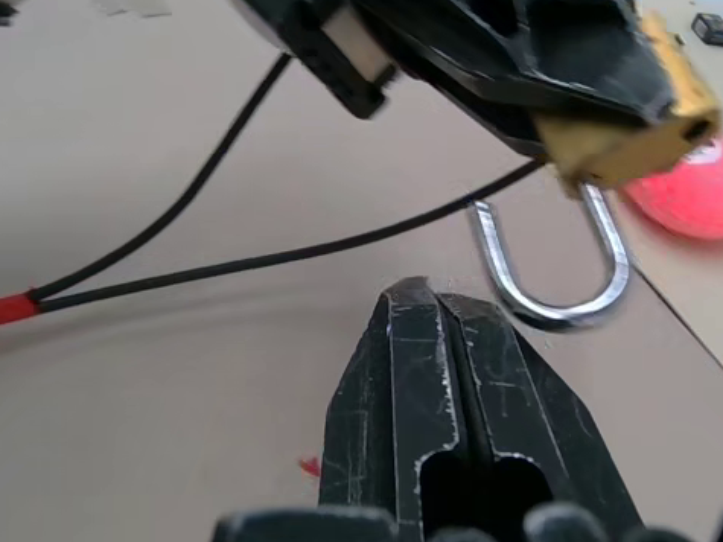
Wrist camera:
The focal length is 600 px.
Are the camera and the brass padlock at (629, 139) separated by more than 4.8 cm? yes
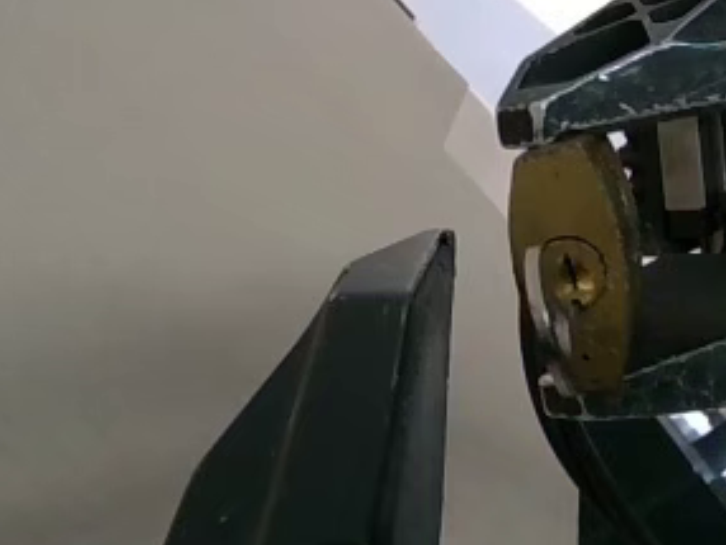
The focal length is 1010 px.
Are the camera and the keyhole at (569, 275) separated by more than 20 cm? no
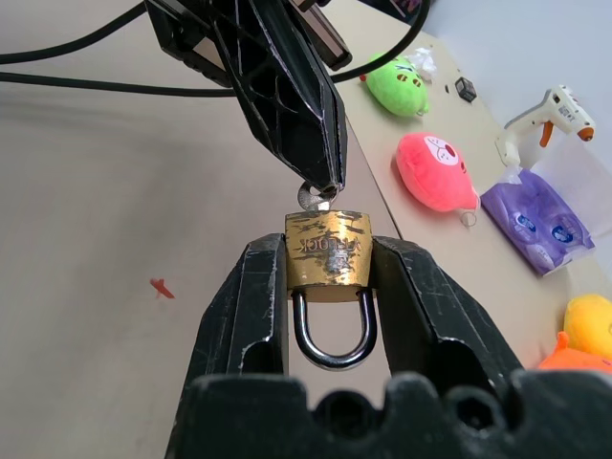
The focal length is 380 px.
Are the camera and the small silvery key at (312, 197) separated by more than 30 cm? no
